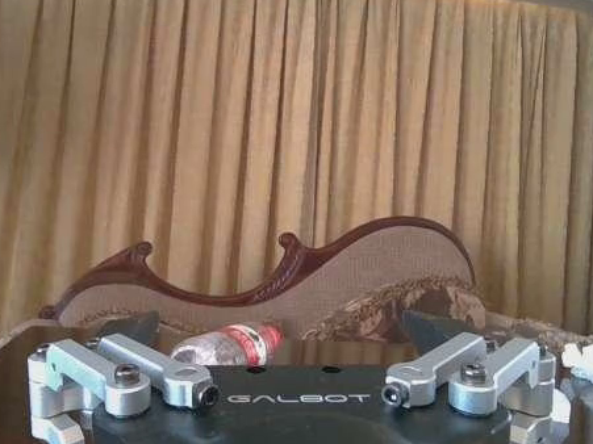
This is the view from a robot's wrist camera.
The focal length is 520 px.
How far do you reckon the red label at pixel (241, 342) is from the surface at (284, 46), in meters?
2.27 m.
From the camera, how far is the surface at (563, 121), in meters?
2.99 m.
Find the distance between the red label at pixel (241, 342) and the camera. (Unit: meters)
0.55 m.
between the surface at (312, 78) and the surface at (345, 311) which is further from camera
The surface at (312, 78).
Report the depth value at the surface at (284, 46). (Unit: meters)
2.58 m.
